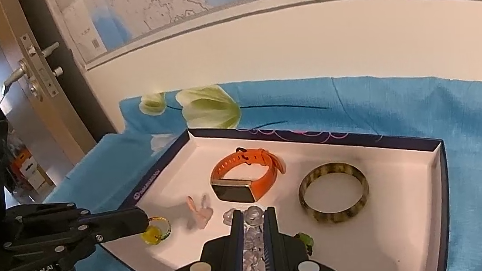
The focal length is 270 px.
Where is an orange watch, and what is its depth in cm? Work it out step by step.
Position in the image: (229, 189)
Endpoints: (220, 199), (268, 151)
Span in pixels = sqrt((268 - 220)^2 + (199 - 151)^2) = 68 px
Physical span ≈ 6.8 cm
Depth = focal length * physical span / span in pixels = 270 * 6.8 / 68 = 27.0 cm
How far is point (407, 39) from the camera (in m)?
0.225
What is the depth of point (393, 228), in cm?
18.0
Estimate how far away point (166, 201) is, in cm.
29.3
